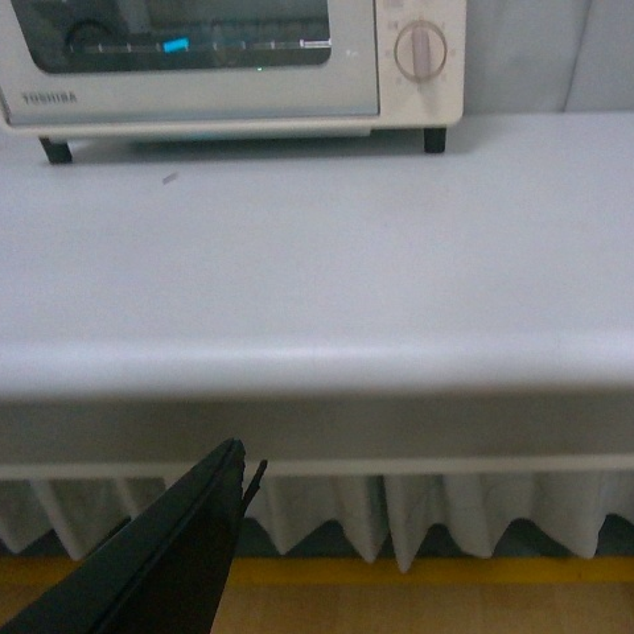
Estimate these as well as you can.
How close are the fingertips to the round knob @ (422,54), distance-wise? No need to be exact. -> About 0.41 m.
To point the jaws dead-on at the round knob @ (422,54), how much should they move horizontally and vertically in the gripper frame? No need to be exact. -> Right: 0.01 m / up: 0.05 m.
